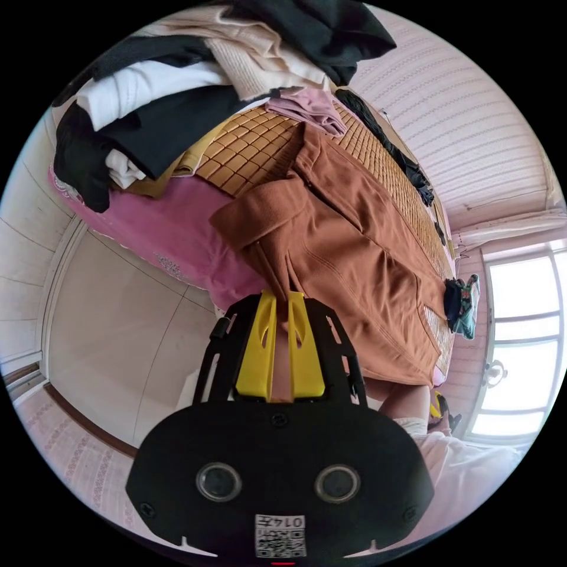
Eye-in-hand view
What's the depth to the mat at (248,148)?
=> It's about 10.5 inches away.
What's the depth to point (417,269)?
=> It's about 23.1 inches away.
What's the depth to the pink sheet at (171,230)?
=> It's about 8.6 inches away.
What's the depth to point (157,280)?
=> It's about 25.7 inches away.
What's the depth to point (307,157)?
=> It's about 11.8 inches away.
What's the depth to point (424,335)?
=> It's about 21.7 inches away.
